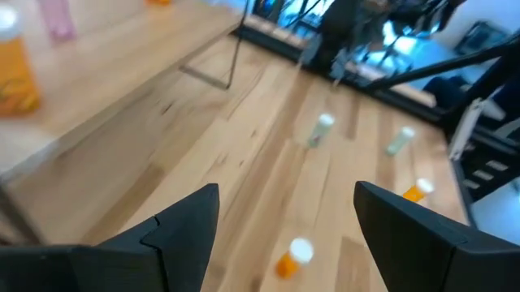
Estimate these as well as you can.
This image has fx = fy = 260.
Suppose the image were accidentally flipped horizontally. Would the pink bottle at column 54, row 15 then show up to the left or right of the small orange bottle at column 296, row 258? right
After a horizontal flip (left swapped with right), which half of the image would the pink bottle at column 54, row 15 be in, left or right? right
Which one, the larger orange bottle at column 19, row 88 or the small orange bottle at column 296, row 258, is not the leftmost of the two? the small orange bottle
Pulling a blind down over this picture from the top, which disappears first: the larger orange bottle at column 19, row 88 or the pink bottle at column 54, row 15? the pink bottle
